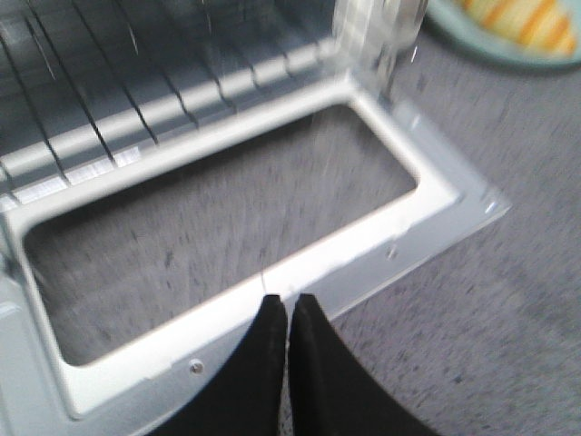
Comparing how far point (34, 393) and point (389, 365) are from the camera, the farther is point (389, 365).
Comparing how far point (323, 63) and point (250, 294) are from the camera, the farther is point (323, 63).
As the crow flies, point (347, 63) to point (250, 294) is 192 millimeters.
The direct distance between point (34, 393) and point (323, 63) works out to 261 millimeters.
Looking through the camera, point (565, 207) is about 322 millimeters away.
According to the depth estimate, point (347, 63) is 331 millimeters from the camera.
